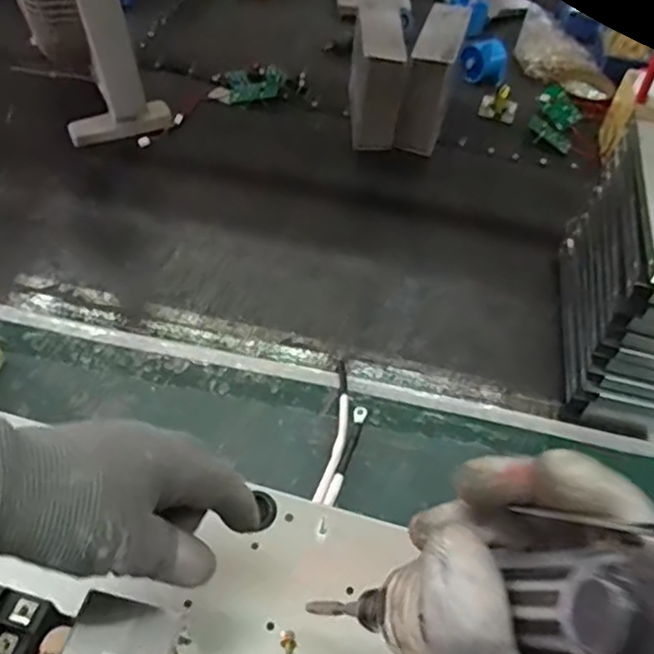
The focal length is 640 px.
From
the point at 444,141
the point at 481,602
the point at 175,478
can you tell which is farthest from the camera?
the point at 444,141

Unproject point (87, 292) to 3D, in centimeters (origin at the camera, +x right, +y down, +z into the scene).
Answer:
(-27.1, -4.0, 72.3)

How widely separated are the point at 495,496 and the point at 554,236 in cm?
75.3

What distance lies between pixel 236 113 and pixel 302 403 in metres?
0.545

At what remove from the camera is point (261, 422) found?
643mm

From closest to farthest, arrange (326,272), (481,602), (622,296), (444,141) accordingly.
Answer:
(481,602) → (622,296) → (326,272) → (444,141)

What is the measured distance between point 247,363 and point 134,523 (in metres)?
0.404

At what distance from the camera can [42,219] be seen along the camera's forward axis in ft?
2.550

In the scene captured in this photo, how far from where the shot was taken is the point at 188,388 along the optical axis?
657 mm

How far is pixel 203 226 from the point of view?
803 mm

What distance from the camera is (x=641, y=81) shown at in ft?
3.011

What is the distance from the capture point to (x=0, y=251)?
0.751m

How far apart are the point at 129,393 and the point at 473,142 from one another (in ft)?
2.164

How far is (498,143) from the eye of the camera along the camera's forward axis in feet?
3.290

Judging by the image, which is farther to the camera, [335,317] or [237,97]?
[237,97]

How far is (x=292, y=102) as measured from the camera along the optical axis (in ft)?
3.397

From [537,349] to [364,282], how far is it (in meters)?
0.215

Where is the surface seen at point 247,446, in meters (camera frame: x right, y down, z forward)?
(-0.077, 0.115, 0.622)

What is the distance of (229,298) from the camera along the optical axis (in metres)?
0.743

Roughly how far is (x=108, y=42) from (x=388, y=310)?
506 millimetres

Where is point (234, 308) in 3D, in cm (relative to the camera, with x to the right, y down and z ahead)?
(-10.6, -2.1, 73.7)

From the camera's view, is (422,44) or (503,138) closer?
(422,44)

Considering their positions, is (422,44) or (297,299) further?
(422,44)
